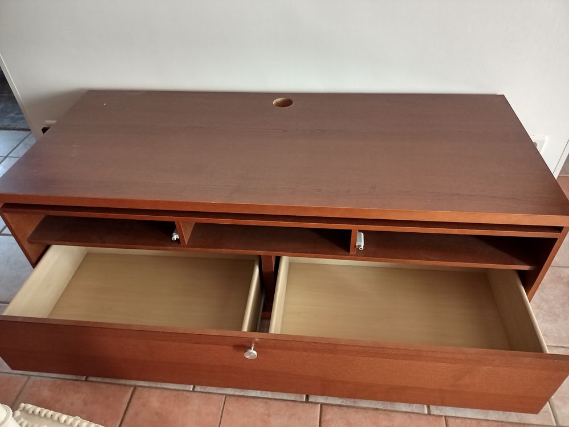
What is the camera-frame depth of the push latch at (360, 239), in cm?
122.5
